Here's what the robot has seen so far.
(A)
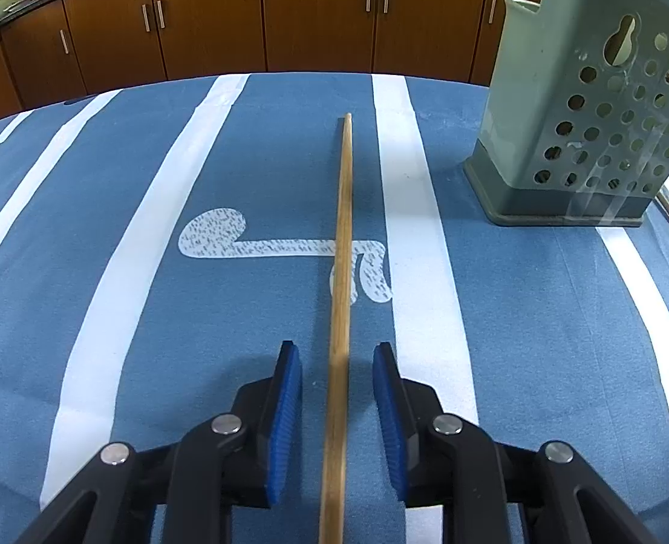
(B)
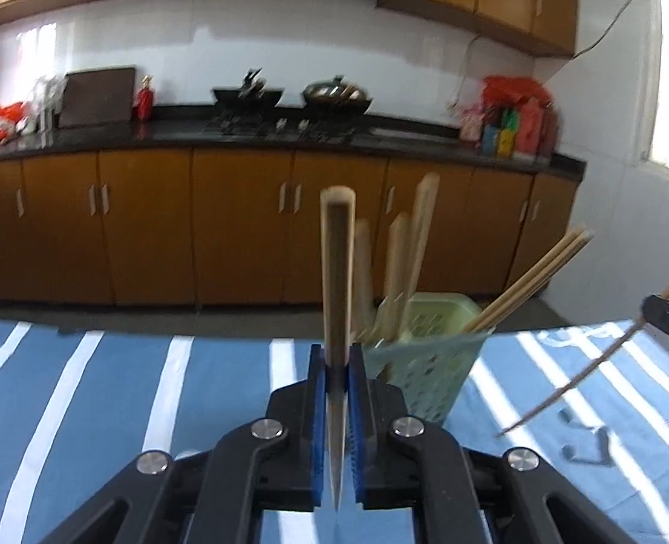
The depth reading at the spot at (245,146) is 1259 millimeters.
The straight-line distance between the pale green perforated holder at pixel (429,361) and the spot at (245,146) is 1167 millimeters.
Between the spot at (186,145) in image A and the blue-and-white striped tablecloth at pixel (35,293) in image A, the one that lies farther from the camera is the spot at (186,145) in image A.
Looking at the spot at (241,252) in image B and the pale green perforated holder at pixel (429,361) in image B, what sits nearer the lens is the pale green perforated holder at pixel (429,361) in image B.
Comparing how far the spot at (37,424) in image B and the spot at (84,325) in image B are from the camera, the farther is the spot at (84,325) in image B.
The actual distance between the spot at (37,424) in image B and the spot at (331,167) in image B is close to 1268 millimeters.
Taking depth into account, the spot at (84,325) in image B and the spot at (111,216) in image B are 488 millimeters apart.
